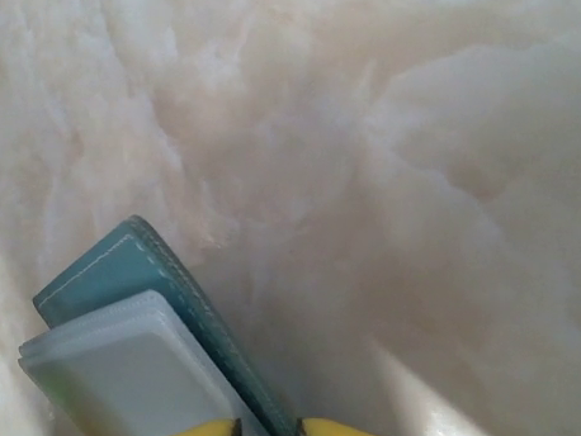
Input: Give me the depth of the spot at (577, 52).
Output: That's 3.6 inches.
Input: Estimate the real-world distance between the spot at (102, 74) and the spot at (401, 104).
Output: About 4.5 inches.
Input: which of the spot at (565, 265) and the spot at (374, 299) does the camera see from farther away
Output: The spot at (374, 299) is the farther one.
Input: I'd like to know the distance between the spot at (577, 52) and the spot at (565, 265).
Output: 1.5 inches or so.
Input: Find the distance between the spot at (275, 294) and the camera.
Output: 5.1 inches.
